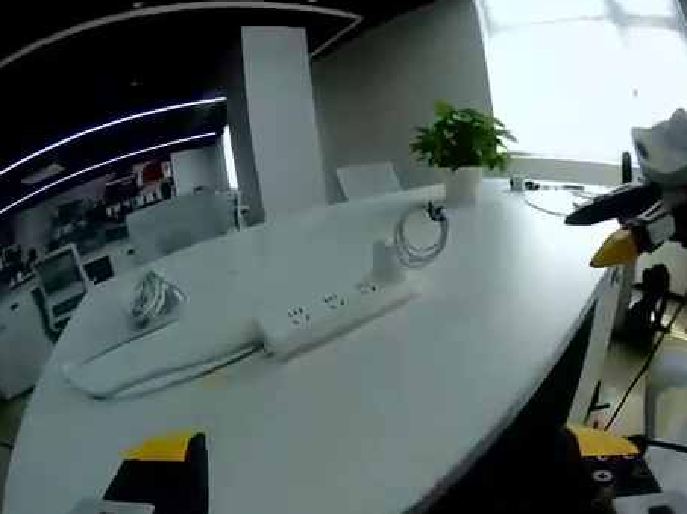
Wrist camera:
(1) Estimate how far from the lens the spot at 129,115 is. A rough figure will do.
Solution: 371cm.
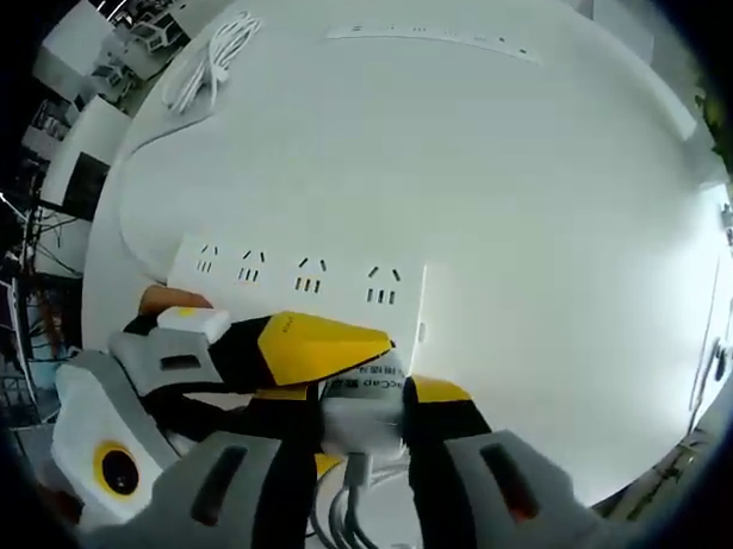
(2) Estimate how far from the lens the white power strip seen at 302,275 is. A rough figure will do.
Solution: 15cm.
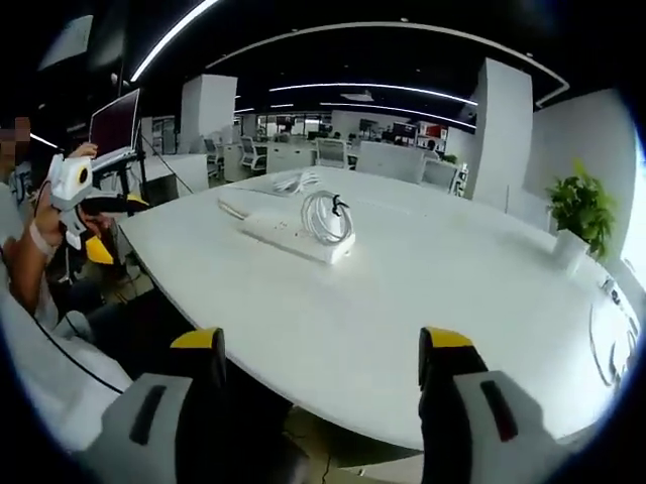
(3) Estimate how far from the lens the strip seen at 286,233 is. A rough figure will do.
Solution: 37cm.
